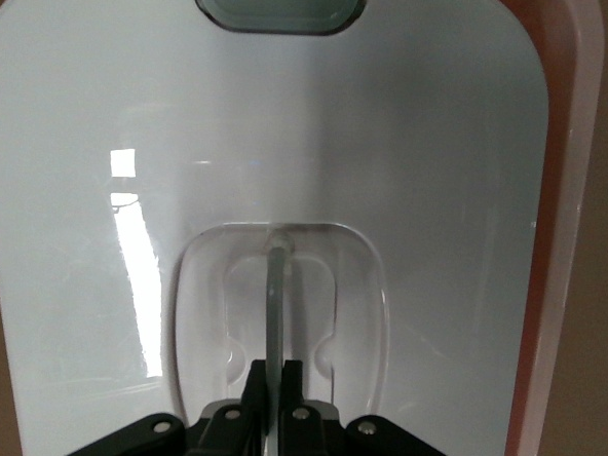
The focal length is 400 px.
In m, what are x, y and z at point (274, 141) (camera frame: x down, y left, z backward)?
(-0.036, 0.012, -0.165)

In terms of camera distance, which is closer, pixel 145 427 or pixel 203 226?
pixel 145 427

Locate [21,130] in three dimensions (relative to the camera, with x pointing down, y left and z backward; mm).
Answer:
(-39, 114, -158)

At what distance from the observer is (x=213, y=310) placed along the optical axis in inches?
7.11

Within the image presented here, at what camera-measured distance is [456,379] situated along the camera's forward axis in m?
0.196

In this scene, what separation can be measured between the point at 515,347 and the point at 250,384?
5.44 inches

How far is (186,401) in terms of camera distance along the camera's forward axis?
0.637ft

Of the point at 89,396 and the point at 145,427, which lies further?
the point at 89,396

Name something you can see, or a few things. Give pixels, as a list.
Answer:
- clear recessed handle (275,291)

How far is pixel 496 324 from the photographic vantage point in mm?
193

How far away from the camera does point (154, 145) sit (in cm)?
16.4

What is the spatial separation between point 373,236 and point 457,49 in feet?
0.278

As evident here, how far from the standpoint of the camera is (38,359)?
182mm

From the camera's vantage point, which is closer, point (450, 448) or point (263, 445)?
point (263, 445)

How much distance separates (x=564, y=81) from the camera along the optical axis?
0.675 ft

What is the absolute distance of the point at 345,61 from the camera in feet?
0.528

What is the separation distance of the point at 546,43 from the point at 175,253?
0.683ft

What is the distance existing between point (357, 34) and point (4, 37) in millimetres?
135
